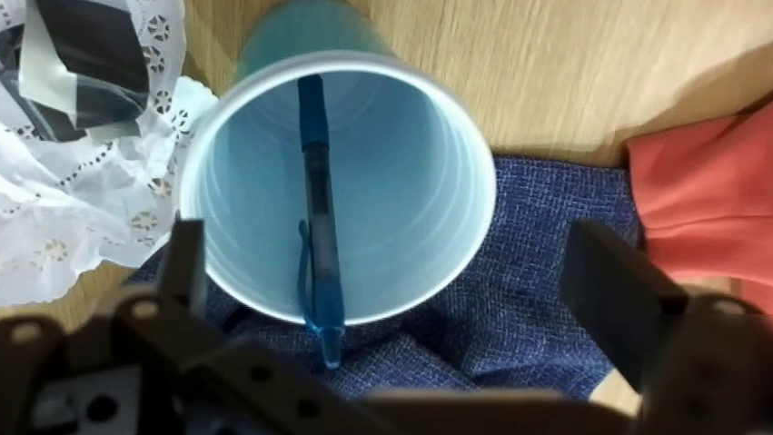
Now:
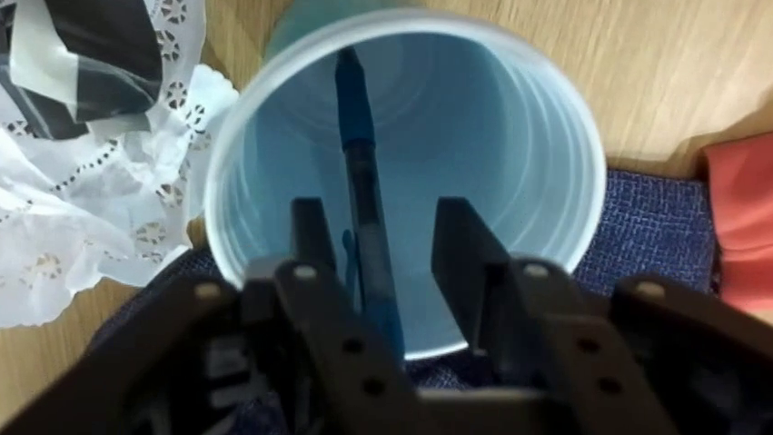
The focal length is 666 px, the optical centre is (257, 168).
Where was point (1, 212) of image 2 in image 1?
[13, 204]
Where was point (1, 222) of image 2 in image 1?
[13, 213]
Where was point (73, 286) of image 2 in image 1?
[77, 268]
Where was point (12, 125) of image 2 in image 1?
[21, 130]
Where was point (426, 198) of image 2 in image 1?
[374, 189]
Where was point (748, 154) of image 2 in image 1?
[664, 145]
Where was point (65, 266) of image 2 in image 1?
[70, 250]
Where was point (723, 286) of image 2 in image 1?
[647, 259]
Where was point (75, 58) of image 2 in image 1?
[74, 77]
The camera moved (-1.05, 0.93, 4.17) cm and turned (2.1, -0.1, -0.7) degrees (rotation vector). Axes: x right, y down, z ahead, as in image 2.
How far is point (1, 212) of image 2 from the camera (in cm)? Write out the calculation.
Same point in image 1: (13, 204)
Lens distortion: small
Without the rotation = (13, 204) rotated by (-2.1, 0.1, 0.7) degrees = (13, 226)
Parallax in y = 226 - 212 = 14 px
Pixels from centre = 226 - 168 = 58 px
Depth = (focal length * move down - pixels from centre * move ahead) / parallax = (666 * 0.93 - 58 * 4.17) / 14 = (619.38 - 241.86) / 14 = 377.52 / 14 = 27.0 cm
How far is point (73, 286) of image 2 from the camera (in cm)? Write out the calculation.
Same point in image 1: (77, 268)
Lens distortion: small
Without the rotation = (77, 268) rotated by (-2.1, 0.1, 0.7) degrees = (76, 291)
Parallax in y = 291 - 286 = 5 px, too small to triangulate
Depth by eye: about 27.3 cm
